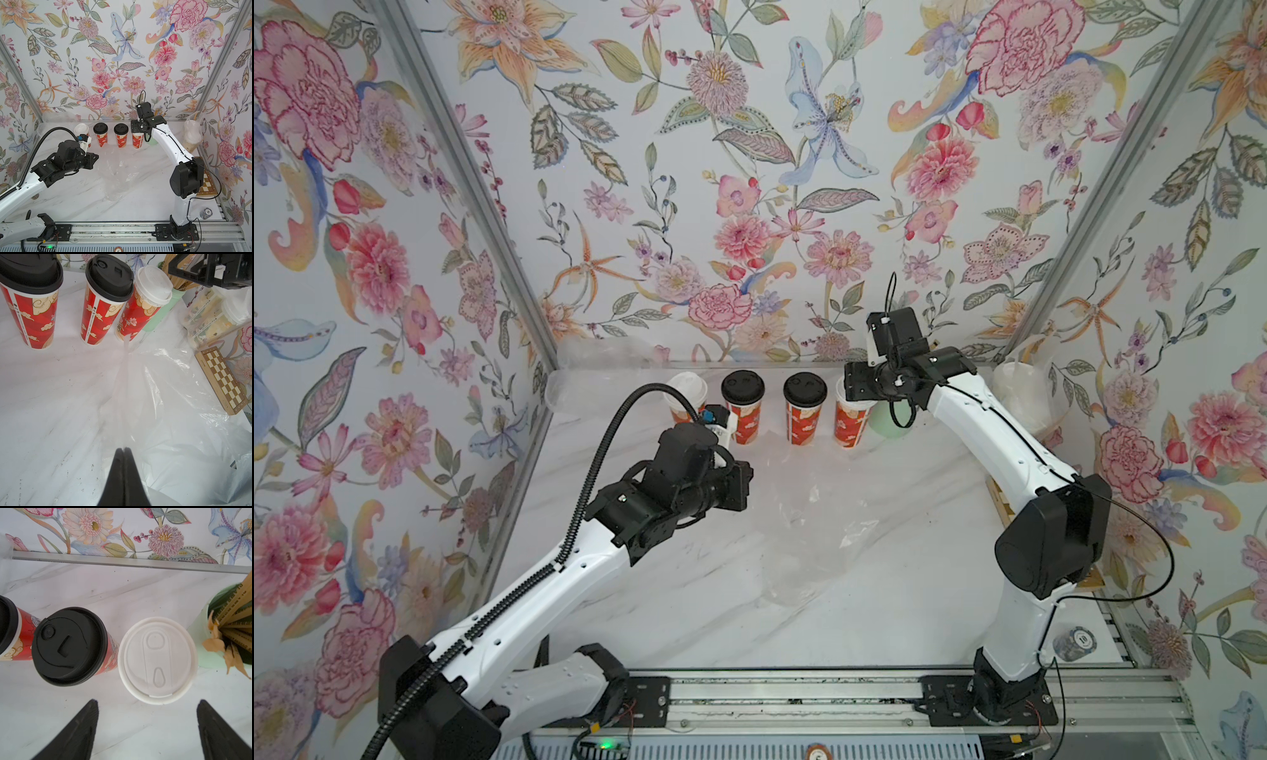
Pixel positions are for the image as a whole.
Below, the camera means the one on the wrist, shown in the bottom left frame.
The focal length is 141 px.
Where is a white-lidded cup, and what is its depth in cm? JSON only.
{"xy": [157, 658], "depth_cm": 14.4}
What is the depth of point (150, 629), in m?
0.15
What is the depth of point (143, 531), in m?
0.34
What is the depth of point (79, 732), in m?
0.07
